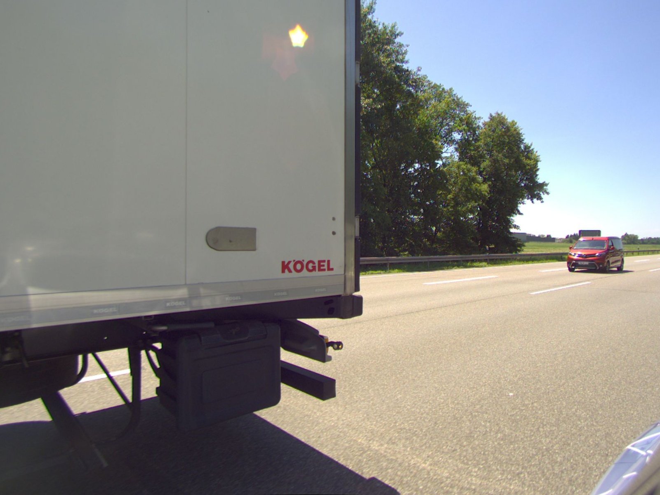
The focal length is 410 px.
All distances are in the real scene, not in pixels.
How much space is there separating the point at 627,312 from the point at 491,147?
3966 cm

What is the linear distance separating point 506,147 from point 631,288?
35.9m

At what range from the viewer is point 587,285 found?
1464 centimetres

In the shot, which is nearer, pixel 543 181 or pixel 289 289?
pixel 289 289

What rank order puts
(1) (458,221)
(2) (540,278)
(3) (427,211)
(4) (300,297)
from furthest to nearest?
(1) (458,221), (3) (427,211), (2) (540,278), (4) (300,297)

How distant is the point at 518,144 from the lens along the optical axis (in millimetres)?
44977

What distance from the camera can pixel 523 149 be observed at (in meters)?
48.8

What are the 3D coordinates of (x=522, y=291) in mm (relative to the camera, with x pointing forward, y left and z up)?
(12896, -5900, -1285)

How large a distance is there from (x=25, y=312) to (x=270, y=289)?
11.2 metres

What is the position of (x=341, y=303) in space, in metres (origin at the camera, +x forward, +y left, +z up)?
(10.01, -0.28, -1.32)

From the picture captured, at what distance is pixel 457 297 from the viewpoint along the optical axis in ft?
37.1

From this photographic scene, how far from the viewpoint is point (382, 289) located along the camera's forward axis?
12.8 m

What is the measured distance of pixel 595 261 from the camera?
22971 millimetres

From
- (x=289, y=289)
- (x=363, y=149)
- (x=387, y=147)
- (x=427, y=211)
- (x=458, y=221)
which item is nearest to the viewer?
(x=363, y=149)

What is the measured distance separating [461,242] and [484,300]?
97.6 ft

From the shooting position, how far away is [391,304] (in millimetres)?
9933

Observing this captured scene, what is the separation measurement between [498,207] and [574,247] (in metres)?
23.5

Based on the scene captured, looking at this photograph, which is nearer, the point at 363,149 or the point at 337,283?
the point at 363,149

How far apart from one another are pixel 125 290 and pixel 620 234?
2942 cm

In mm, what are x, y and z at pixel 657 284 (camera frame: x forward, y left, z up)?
(14955, -11513, -1254)

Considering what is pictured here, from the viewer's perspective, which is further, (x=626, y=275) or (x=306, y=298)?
(x=626, y=275)

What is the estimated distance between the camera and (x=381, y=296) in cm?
1124

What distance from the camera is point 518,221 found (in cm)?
4846
